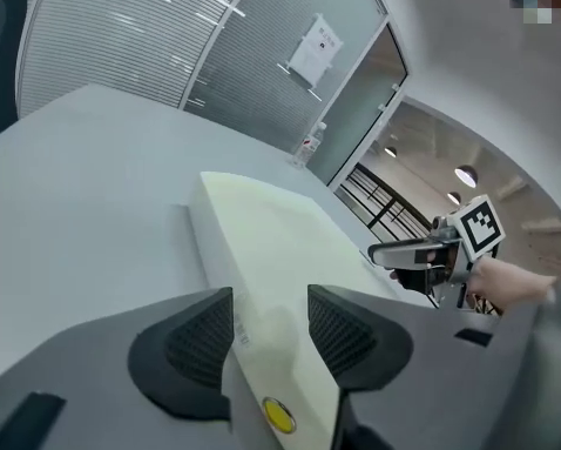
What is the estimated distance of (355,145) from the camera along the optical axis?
203.5 centimetres

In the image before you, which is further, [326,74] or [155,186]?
[326,74]

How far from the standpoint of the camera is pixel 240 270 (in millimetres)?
131

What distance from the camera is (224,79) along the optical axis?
34.25 inches

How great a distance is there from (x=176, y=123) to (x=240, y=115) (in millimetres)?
863

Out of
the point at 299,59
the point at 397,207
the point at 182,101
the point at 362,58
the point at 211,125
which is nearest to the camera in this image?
the point at 211,125

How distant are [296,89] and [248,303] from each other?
1.50 meters

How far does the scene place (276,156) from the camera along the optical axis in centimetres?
73.2

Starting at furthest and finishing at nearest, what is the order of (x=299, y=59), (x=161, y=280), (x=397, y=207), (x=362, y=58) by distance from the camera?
(x=397, y=207), (x=362, y=58), (x=299, y=59), (x=161, y=280)

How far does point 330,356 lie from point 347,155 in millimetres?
2403

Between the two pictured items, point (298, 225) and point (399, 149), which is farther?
point (399, 149)

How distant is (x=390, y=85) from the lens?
158.1 cm

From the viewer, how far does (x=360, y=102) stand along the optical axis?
1.65 m

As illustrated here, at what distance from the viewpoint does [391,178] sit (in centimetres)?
418.2

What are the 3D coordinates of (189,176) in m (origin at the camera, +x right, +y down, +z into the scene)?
(-0.159, -0.081, 0.278)

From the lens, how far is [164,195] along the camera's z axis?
0.702 feet

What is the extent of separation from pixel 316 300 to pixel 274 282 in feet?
0.17

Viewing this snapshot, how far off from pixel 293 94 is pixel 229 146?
1.04m

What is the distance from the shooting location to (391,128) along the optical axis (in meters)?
3.30

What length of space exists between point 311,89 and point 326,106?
24.7cm

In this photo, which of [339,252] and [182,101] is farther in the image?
[182,101]

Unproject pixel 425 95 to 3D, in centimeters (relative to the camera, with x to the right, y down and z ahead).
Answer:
(188.3, -156.7, 153.1)

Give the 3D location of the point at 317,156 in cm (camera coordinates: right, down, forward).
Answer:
(45.7, -82.2, 202.5)
